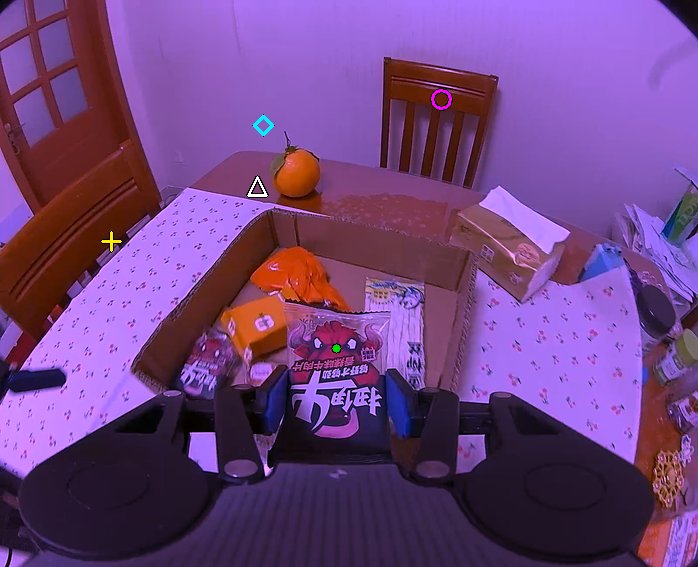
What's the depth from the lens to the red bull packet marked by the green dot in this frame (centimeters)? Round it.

14 centimetres

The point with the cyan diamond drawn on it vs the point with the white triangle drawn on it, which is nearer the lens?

the point with the white triangle drawn on it

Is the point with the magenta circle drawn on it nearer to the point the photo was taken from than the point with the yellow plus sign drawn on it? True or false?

false

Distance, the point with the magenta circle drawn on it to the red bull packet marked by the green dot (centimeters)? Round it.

107 centimetres

